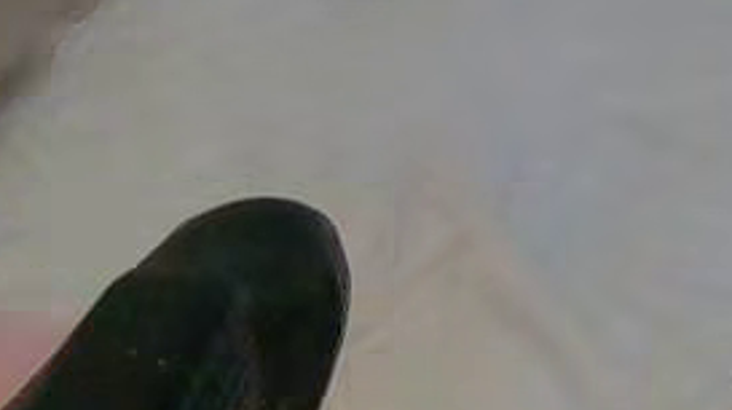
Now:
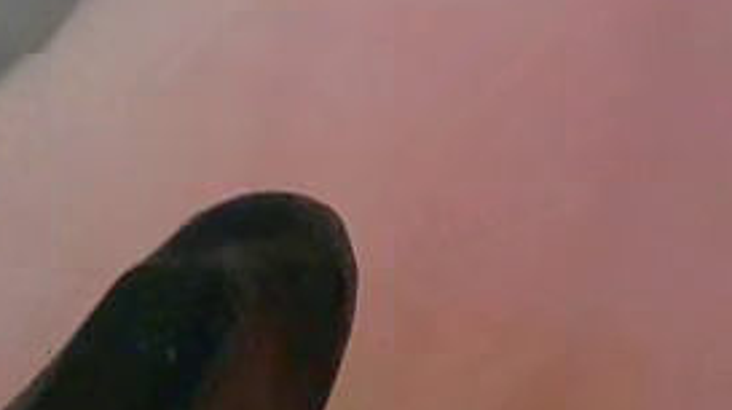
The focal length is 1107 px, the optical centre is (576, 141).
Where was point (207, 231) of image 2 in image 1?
on the gripper
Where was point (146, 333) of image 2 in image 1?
on the gripper
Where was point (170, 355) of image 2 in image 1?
on the gripper
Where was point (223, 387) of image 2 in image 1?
on the gripper
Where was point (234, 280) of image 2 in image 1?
on the gripper
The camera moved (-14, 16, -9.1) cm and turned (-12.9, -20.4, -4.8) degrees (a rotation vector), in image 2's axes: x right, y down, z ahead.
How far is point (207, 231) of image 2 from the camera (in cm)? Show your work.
In image 1: it moves with the camera, so can't triangulate
Estimated depth ≈ 9.1 cm
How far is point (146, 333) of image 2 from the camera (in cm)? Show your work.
In image 1: it moves with the camera, so can't triangulate
Estimated depth ≈ 7.2 cm
